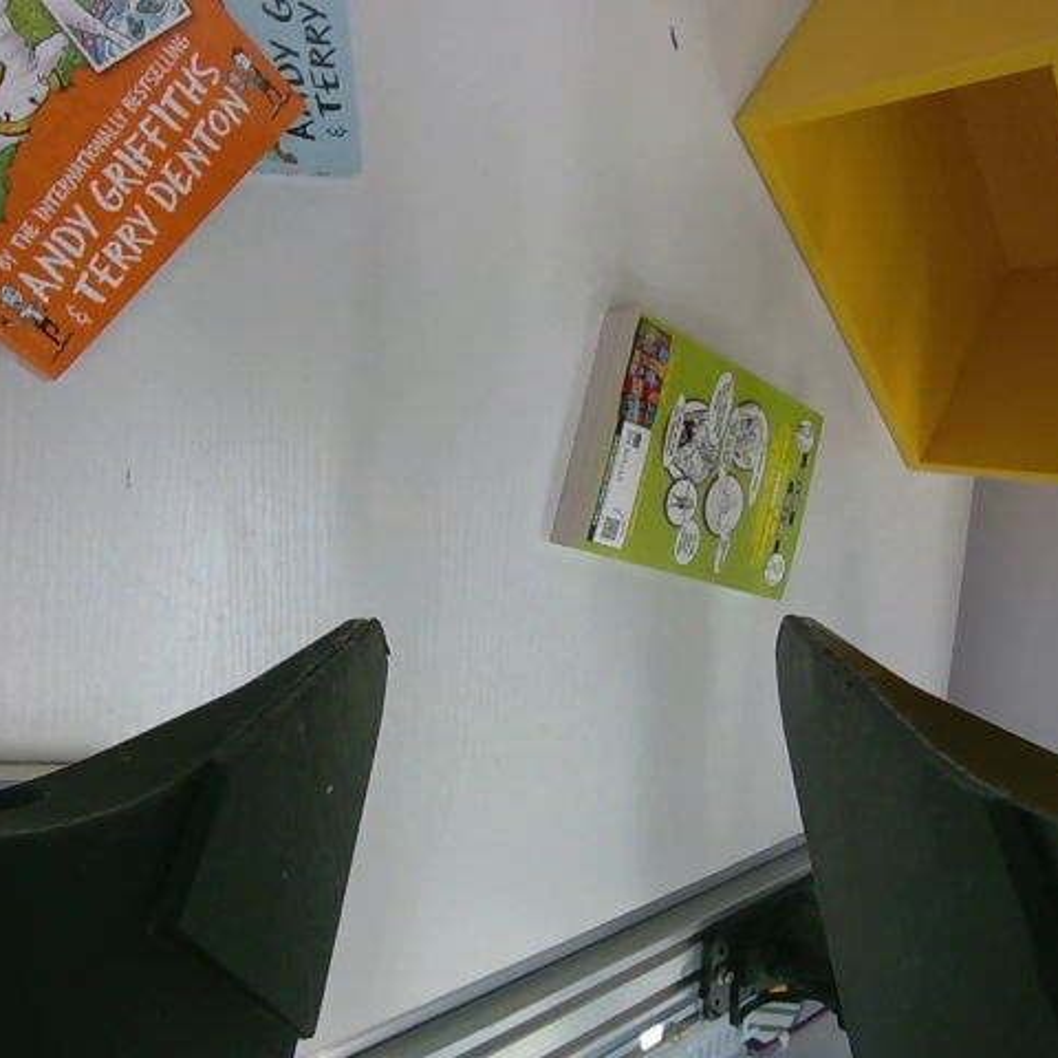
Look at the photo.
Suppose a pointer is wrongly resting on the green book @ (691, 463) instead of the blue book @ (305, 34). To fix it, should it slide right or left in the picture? left
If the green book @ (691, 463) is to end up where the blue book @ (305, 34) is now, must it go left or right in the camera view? left
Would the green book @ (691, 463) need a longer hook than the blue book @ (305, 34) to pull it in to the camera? yes
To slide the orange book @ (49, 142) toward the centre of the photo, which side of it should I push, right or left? left
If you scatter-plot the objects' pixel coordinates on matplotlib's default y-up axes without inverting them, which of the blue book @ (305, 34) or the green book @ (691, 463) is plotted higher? the green book
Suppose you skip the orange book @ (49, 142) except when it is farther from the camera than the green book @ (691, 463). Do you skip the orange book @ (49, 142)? yes
